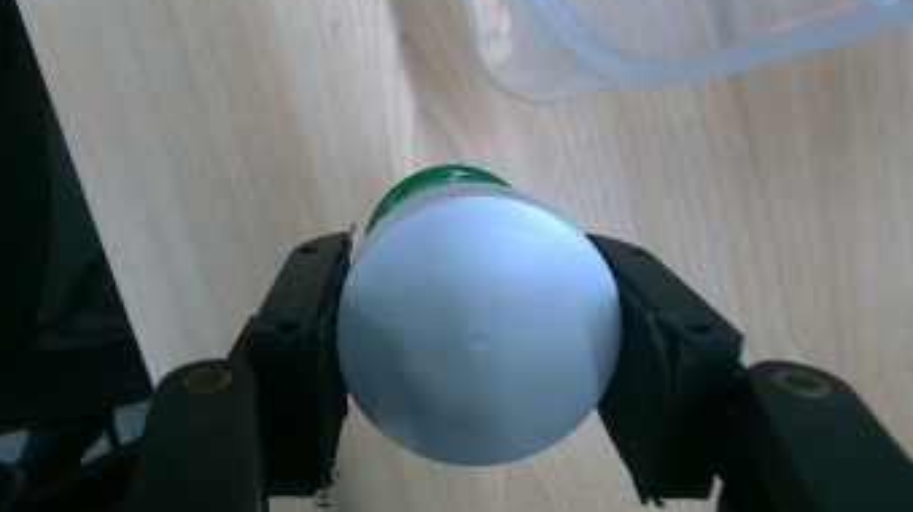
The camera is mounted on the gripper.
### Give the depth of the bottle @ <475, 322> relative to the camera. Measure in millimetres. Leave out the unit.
80

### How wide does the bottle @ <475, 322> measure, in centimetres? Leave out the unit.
4.0

